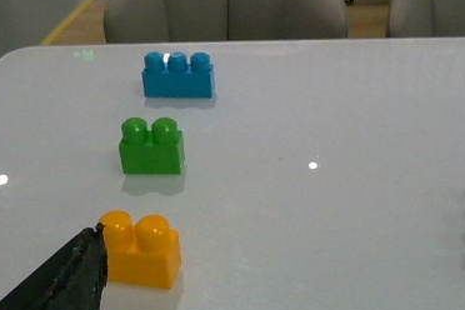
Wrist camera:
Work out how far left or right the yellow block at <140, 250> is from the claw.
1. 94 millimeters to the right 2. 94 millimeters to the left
2.
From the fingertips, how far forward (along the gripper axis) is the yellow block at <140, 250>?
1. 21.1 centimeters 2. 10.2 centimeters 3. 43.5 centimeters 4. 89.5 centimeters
1.
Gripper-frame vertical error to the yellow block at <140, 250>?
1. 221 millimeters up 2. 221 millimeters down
2.
